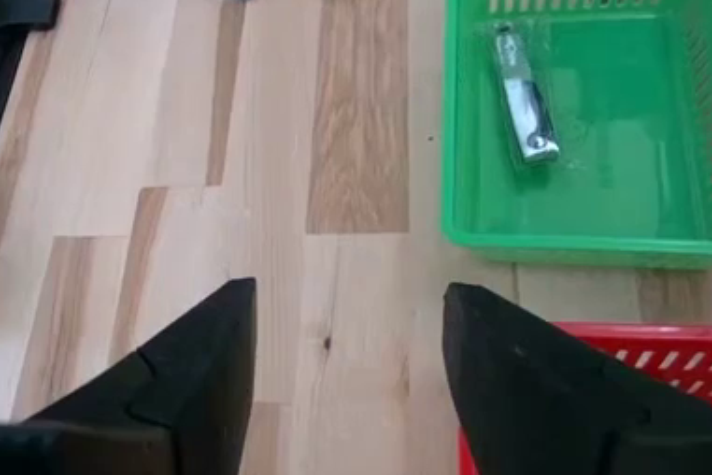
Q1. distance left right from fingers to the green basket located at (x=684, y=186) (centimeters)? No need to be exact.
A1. 15cm right.

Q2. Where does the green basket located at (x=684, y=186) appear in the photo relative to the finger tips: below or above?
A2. Above.

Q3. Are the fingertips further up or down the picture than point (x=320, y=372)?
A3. Up.

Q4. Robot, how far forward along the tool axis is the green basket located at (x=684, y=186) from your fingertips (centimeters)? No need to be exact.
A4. ~14cm.

